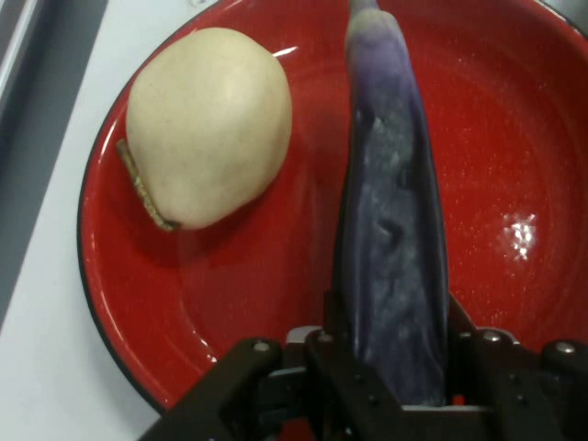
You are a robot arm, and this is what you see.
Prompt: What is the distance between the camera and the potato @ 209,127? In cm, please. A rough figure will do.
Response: The camera is 23 cm from the potato @ 209,127.

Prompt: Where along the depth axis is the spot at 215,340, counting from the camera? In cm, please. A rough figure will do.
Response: That's 25 cm.

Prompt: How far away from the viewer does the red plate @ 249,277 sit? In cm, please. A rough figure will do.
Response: Roughly 26 cm from the viewpoint.

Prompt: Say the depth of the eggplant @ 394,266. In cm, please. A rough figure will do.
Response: Roughly 16 cm from the viewpoint.

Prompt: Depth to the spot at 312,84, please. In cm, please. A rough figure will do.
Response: About 30 cm.

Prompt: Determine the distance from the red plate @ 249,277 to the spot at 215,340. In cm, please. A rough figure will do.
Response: They're about 3 cm apart.

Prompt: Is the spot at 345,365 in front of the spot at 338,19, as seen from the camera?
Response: Yes

